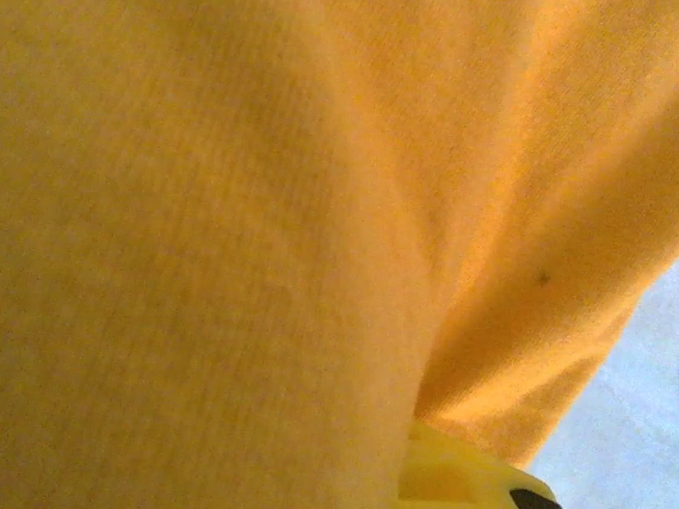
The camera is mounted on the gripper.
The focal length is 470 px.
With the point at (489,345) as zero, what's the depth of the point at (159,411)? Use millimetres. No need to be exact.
Looks like -71 mm.
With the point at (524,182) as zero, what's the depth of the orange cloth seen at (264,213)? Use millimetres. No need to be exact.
Looks like -57 mm.
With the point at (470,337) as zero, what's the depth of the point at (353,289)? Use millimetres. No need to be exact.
Looks like -54 mm.
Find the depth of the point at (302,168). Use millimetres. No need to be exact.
About 65 mm from the camera.
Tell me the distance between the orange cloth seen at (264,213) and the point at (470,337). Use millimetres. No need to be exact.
The distance is about 77 mm.
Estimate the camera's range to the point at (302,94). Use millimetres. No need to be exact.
It's about 67 mm away.
